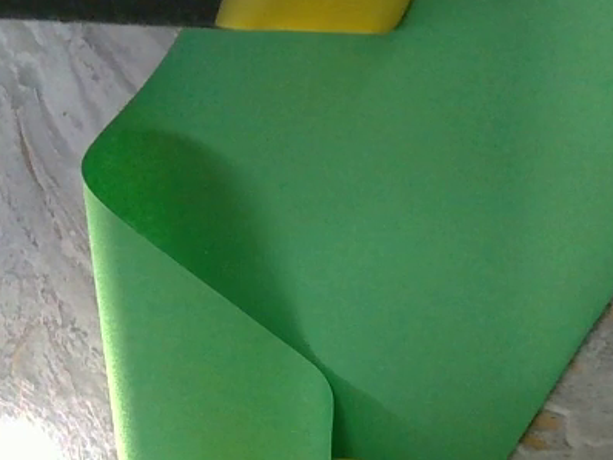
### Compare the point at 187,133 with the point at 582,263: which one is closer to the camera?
the point at 582,263

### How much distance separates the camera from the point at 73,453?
14.4 centimetres

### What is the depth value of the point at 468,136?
8.7 centimetres

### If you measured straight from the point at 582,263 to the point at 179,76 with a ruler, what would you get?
8.6 centimetres

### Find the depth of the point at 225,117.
11.6 centimetres

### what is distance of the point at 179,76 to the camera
12.5 centimetres

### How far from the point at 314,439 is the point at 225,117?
6.1 centimetres

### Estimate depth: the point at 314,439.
9.9 centimetres

